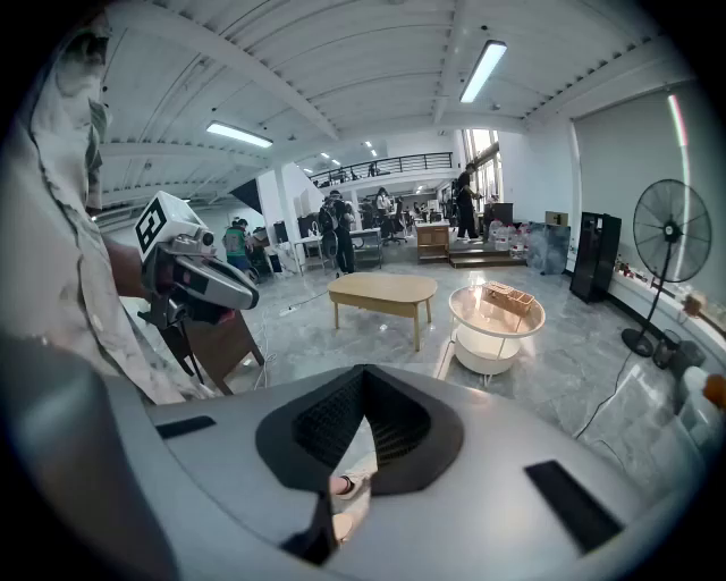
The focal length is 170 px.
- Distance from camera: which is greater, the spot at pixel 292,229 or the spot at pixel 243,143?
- The spot at pixel 292,229
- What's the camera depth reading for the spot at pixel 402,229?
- 4.13 metres
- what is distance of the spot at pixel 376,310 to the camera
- 1.38 metres
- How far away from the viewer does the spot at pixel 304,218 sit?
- 4.03 metres
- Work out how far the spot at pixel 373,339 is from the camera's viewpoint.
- 1.56 metres
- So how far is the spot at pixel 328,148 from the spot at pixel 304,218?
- 1.75 metres
